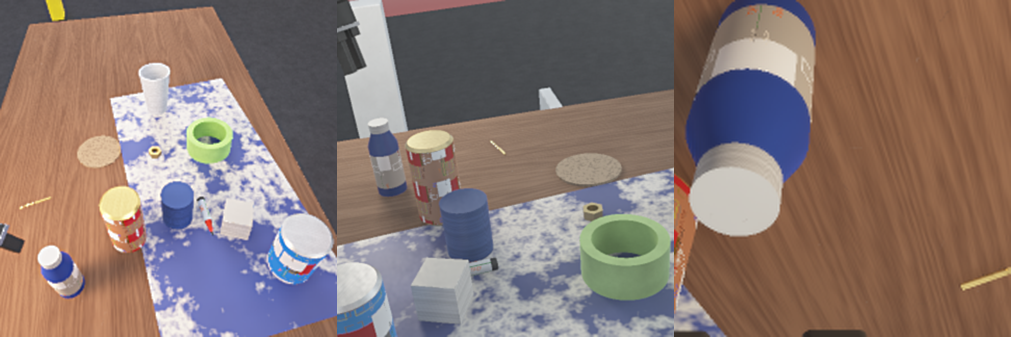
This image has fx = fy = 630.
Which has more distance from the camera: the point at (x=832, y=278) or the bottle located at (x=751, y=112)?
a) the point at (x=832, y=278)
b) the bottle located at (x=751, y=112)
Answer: a
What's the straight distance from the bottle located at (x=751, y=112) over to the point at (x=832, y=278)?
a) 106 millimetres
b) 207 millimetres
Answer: b
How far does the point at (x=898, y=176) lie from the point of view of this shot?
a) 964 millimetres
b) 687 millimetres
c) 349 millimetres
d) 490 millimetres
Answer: c
